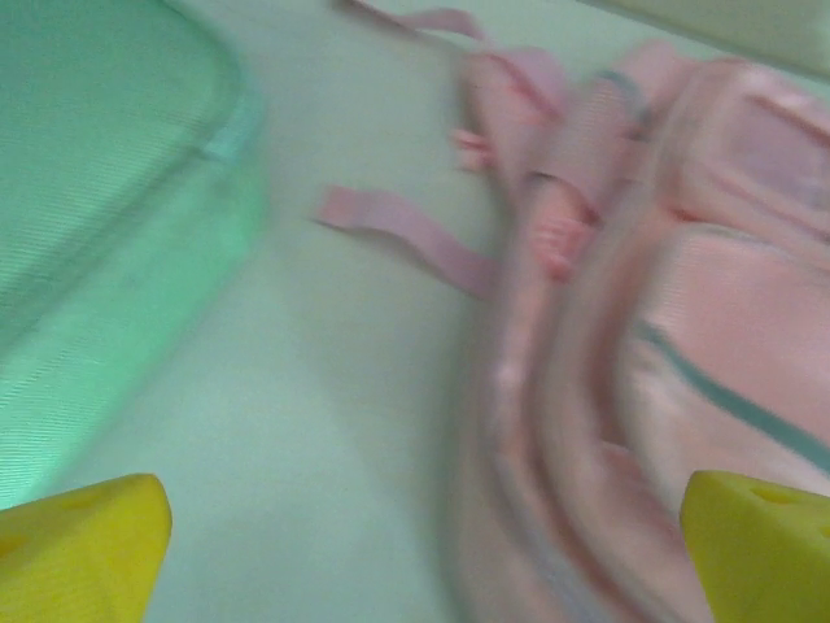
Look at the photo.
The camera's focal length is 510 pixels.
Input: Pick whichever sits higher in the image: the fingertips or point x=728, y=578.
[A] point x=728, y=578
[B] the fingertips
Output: B
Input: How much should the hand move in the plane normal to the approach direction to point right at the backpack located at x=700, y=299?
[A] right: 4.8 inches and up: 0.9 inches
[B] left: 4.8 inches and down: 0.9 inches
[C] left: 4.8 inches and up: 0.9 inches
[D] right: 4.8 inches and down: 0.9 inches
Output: D
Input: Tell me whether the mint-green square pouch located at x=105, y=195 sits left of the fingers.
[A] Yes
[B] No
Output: A
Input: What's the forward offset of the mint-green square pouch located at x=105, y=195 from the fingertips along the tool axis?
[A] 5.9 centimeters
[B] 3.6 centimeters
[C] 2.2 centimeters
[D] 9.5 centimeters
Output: D
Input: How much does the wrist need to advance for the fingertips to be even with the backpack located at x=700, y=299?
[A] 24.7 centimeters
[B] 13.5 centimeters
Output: B
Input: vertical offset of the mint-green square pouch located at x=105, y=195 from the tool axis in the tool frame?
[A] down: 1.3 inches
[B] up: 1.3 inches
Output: B
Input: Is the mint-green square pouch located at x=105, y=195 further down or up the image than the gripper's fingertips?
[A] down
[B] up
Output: B
